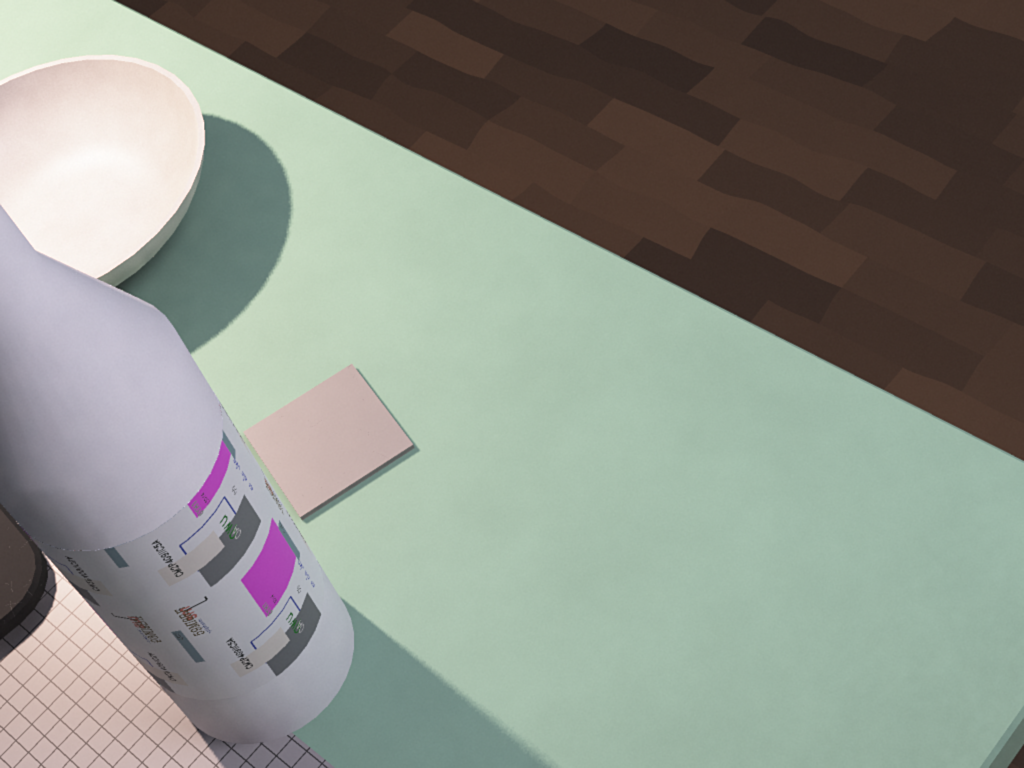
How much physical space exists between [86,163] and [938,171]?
0.996 meters

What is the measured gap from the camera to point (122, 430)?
0.491m

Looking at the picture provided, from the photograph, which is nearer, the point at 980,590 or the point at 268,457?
the point at 980,590

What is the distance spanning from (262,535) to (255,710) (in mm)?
87

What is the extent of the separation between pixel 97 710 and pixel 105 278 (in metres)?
0.202

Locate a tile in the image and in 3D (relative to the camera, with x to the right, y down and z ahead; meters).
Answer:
(328, 441), at (-0.080, 0.025, 0.715)

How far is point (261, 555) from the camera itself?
569 millimetres

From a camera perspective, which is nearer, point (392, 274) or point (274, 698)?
point (274, 698)

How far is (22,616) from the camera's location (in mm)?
693

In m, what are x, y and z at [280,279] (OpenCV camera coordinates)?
(-0.110, -0.050, 0.782)

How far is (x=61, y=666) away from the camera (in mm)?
679

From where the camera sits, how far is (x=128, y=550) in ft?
1.717

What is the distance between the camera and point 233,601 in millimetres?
566

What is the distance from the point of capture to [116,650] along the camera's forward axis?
678mm

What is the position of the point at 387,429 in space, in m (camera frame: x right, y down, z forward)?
(-0.054, 0.020, 0.712)

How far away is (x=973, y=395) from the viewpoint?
1454 millimetres

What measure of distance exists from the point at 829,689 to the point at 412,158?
34.7cm

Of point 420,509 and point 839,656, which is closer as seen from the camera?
point 839,656
